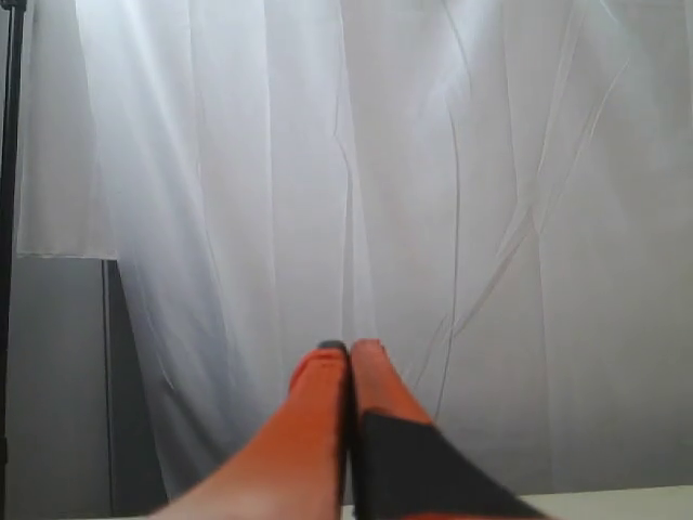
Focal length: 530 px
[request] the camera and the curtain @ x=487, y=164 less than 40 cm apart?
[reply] no
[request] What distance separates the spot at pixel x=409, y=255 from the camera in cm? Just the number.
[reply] 82.6
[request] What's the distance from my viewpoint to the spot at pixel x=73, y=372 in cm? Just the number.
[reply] 88.4
